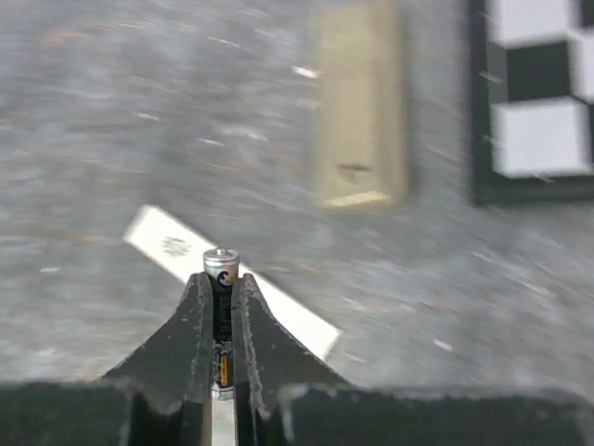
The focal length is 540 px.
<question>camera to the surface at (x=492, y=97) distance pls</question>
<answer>11.5 inches</answer>
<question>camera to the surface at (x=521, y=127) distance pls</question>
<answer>11.1 inches</answer>
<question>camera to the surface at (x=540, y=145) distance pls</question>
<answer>10.9 inches</answer>
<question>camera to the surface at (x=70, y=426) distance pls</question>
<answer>1.2 inches</answer>
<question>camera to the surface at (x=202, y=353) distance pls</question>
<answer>3.5 inches</answer>
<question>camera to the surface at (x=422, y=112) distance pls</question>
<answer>12.7 inches</answer>
